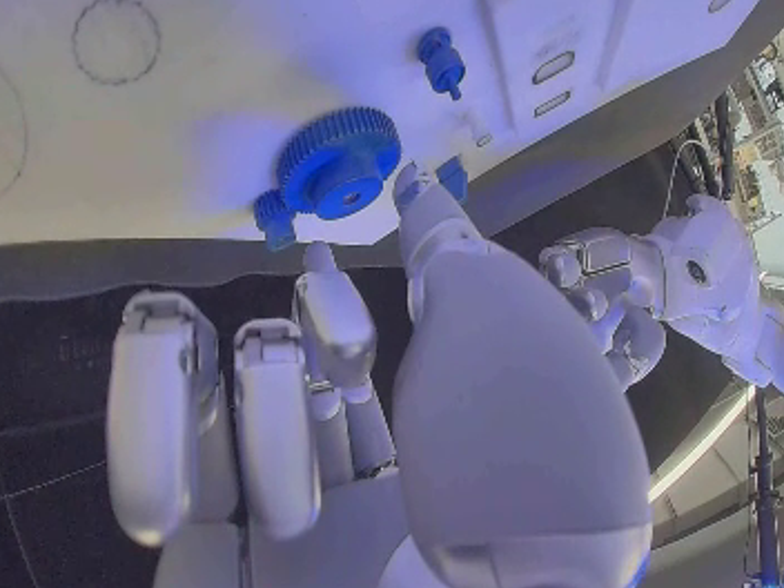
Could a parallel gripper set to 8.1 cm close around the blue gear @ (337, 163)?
Yes
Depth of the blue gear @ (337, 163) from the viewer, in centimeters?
Approximately 12.1 cm
